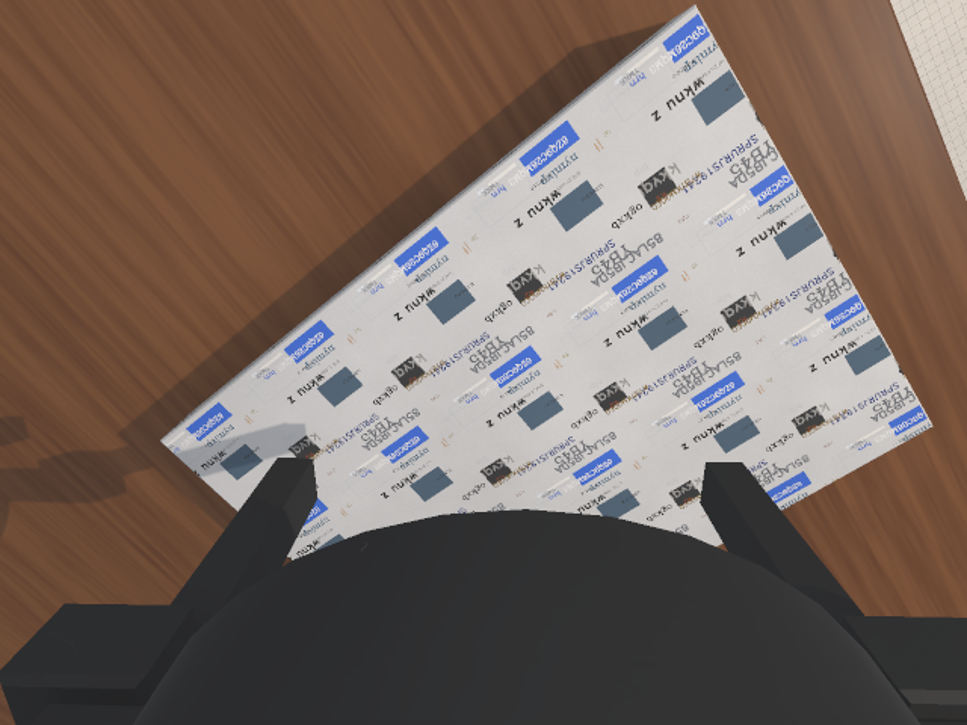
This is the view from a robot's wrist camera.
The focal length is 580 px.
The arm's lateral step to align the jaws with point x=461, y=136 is 17 mm left.
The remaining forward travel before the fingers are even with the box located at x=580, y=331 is 99 mm.
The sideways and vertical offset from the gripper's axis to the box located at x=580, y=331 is 29 mm right and 5 mm up.
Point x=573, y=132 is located 125 mm from the end effector's fingertips.
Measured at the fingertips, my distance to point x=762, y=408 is 147 mm.
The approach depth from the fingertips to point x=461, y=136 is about 126 mm.
